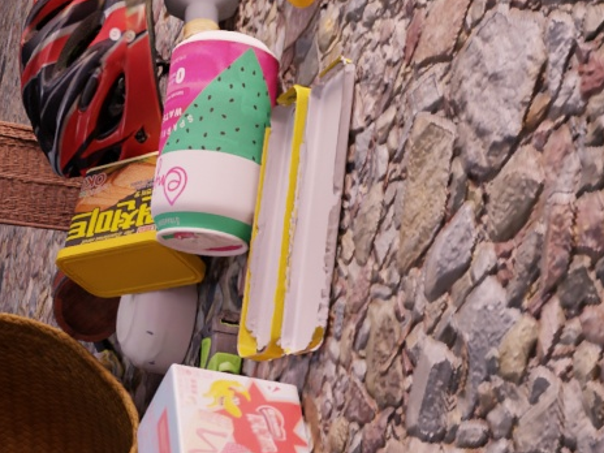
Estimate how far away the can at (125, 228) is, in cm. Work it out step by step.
Edges: (56, 262), (204, 263)
True span ~ 13.2 cm
Span in pixels = sqrt((204 - 56)**2 + (263 - 262)**2) = 148 px
Focal length ~ 1190 px
Distance = focal length * true span / span in pixels = 1190 * 13.2 / 148 = 106.1 cm
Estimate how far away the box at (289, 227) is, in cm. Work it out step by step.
Edges: (333, 63), (296, 354)
True span ~ 21.0 cm
Span in pixels = sqrt((333 - 296)**2 + (354 - 63)**2) = 293 px
Distance = focal length * true span / span in pixels = 1190 * 21.0 / 293 = 85.3 cm
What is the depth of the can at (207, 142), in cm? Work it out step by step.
Edges: (231, 31), (194, 254)
True span ~ 18.2 cm
Span in pixels = sqrt((231 - 194)**2 + (254 - 31)**2) = 226 px
Distance = focal length * true span / span in pixels = 1190 * 18.2 / 226 = 95.8 cm
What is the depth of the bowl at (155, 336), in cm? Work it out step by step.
Edges: (161, 290), (161, 375)
True span ~ 7.9 cm
Span in pixels = 375 - 290 = 85 px
Distance = focal length * true span / span in pixels = 1190 * 7.9 / 85 = 110.6 cm
